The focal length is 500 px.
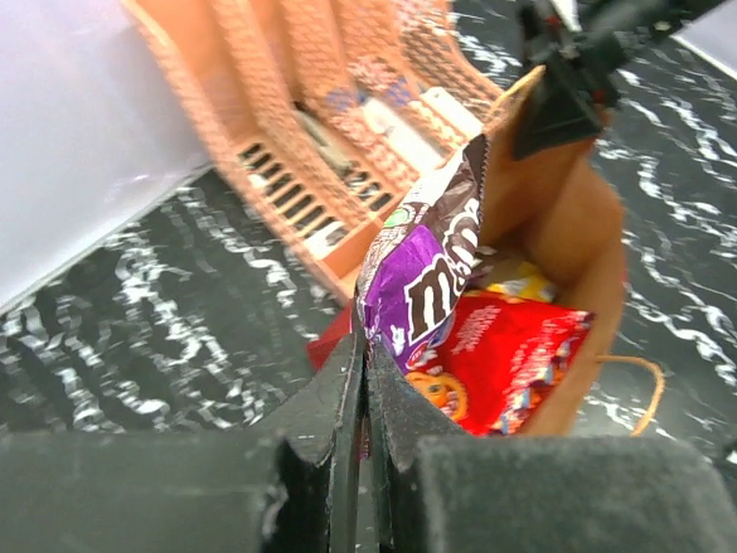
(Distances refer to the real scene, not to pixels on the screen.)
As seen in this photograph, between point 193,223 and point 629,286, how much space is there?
57.8 centimetres

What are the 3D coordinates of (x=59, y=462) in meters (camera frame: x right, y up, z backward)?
(-0.020, -0.012, -0.032)

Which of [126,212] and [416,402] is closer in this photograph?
[416,402]

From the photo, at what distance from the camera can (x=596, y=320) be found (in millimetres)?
395

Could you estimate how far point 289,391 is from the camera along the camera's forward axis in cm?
58.6

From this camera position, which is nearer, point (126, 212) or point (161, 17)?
point (161, 17)

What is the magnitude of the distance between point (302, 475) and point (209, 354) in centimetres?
60.1

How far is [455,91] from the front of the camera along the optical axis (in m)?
0.699

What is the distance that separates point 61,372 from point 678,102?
923 mm

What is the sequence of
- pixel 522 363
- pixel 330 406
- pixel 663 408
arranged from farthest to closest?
pixel 663 408, pixel 522 363, pixel 330 406

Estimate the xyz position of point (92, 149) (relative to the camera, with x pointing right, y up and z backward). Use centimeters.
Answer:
(-33.3, 15.3, -59.4)

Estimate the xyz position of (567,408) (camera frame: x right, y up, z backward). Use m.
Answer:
(0.142, -0.094, -0.348)

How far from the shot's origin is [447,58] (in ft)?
2.199

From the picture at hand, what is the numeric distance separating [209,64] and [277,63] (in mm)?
102

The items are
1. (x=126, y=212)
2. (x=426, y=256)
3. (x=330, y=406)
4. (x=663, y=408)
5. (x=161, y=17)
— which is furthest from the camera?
(x=126, y=212)

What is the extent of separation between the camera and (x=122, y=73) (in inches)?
21.87

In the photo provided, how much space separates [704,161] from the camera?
679 mm

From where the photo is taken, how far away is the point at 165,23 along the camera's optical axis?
0.504 meters

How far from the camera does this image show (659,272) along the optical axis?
621mm

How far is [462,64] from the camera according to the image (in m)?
0.656

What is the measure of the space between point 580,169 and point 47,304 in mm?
654

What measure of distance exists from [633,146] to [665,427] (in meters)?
0.384

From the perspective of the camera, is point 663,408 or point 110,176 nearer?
point 663,408
